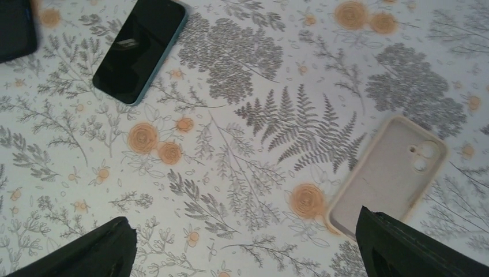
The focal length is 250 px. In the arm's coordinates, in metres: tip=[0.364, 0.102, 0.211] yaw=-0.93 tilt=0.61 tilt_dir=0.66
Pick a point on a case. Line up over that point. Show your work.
Case: pixel (394, 172)
Going straight down, the gripper lands at: (255, 197)
Gap right in the picture ≈ 0.161 m
Gap up in the picture ≈ 0.028 m
Picture right, in the arm's axes = (cos(yaw), sin(yaw)) = (cos(-0.93), sin(-0.93)) = (0.598, -0.802)
Picture up, in the arm's axes = (-sin(yaw), cos(yaw)) = (0.802, 0.598)
Move = gap right · picture right + gap up · picture up = 0.161 · (0.598, -0.802) + 0.028 · (0.802, 0.598) = (0.119, -0.112) m
New position = tip + move = (0.364, 0.102) + (0.119, -0.112) = (0.483, -0.010) m
Length of the move = √(0.119² + (-0.112)²) = 0.163 m
Lined up already (within 0.02 m)? 0.163 ≥ 0.02, so no
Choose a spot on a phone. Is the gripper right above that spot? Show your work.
Phone: pixel (139, 48)
Going straight down, the gripper lands at: (255, 197)
Gap right in the picture ≈ -0.146 m
Gap up in the picture ≈ 0.187 m
Picture right, in the arm's axes = (cos(yaw), sin(yaw)) = (cos(-0.93), sin(-0.93)) = (0.598, -0.802)
Picture up, in the arm's axes = (-sin(yaw), cos(yaw)) = (0.802, 0.598)
Move = gap right · picture right + gap up · picture up = -0.146 · (0.598, -0.802) + 0.187 · (0.802, 0.598) = (0.063, 0.229) m
New position = tip + move = (0.364, 0.102) + (0.063, 0.229) = (0.427, 0.331) m
Length of the move = √(0.063² + 0.229²) = 0.238 m
Lined up (within 0.02 m)? 0.238 ≥ 0.02, so no
